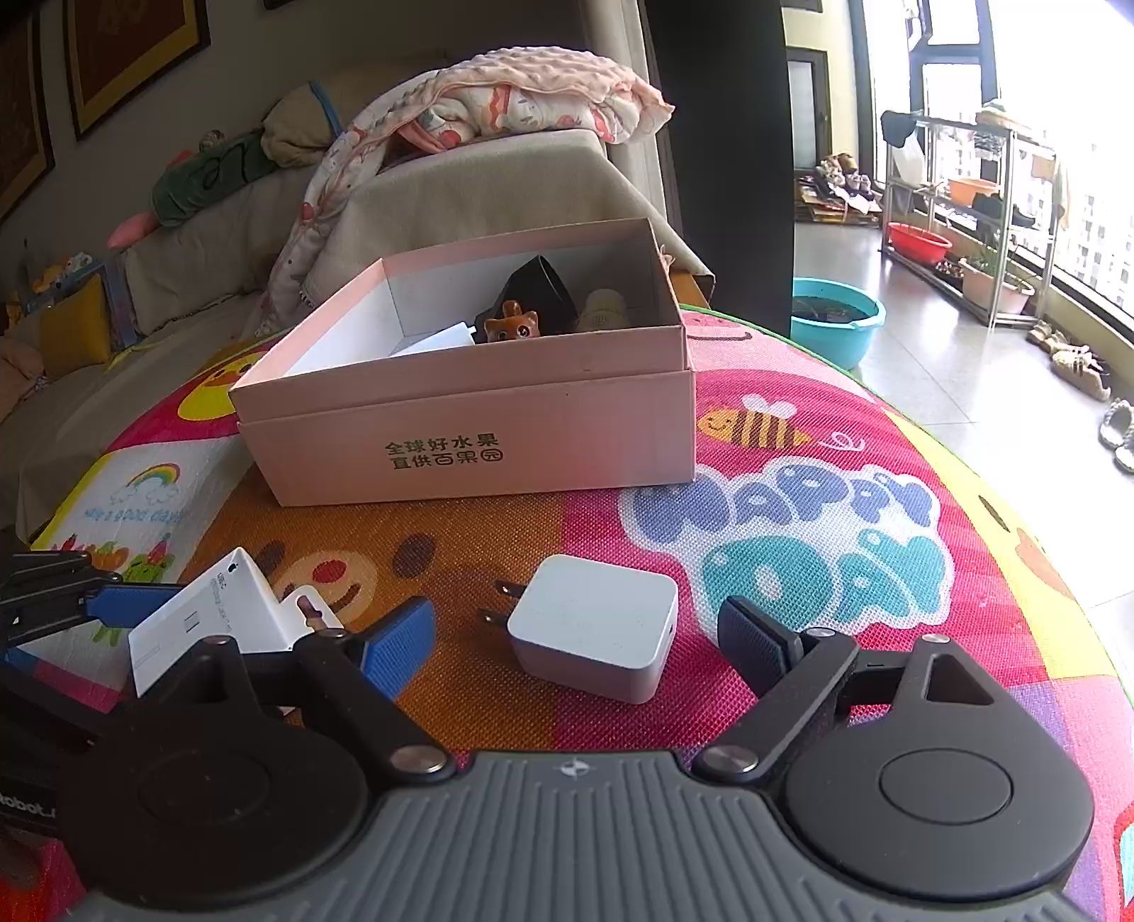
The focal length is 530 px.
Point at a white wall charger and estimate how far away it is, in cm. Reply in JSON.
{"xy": [592, 628], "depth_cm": 14.1}
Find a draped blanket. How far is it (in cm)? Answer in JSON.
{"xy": [497, 107], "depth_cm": 42.7}
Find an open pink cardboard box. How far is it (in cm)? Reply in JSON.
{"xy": [468, 440], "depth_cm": 20.3}
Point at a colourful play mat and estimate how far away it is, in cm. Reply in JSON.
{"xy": [816, 540], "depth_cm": 17.9}
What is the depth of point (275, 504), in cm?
24.0
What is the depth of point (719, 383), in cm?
26.7
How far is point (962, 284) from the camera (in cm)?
155.7
